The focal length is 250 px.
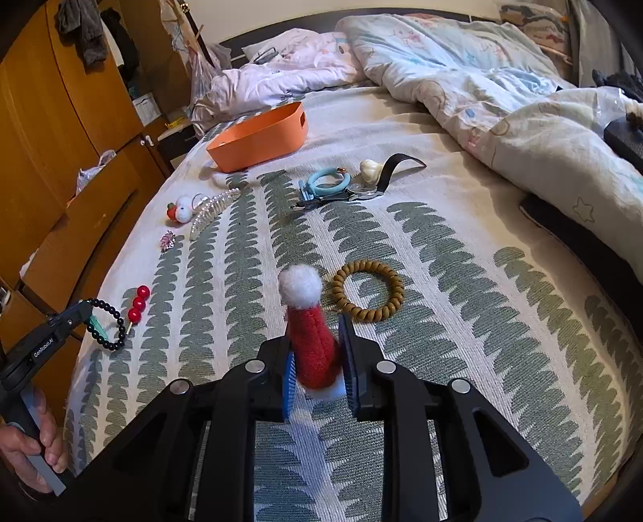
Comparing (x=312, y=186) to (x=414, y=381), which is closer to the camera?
(x=414, y=381)

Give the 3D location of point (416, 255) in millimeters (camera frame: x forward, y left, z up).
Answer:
(205, -86, 2)

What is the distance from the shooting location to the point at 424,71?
1.687 ft

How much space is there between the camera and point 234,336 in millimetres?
206

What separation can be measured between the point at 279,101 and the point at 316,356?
0.887 m

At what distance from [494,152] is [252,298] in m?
0.338

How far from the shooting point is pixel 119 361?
0.684ft

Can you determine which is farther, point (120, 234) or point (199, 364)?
point (120, 234)

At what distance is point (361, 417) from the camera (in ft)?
0.215

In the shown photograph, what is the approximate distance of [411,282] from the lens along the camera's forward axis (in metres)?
0.190

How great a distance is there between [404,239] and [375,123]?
0.322m

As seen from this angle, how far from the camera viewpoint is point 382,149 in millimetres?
341

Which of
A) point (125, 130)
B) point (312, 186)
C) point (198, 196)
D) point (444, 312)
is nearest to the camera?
point (444, 312)

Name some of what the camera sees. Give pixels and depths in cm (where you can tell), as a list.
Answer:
- small red Santa hat [312, 341]: 9.3 cm
- brown coil hair tie [368, 295]
- orange basket [261, 139]: 39.0 cm

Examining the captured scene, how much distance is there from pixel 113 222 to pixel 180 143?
0.732 m

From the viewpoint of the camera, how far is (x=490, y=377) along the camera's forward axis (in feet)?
0.399

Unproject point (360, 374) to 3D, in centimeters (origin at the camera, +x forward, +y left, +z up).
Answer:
(7.7, -1.4, -3.9)

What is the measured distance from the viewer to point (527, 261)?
0.574 ft
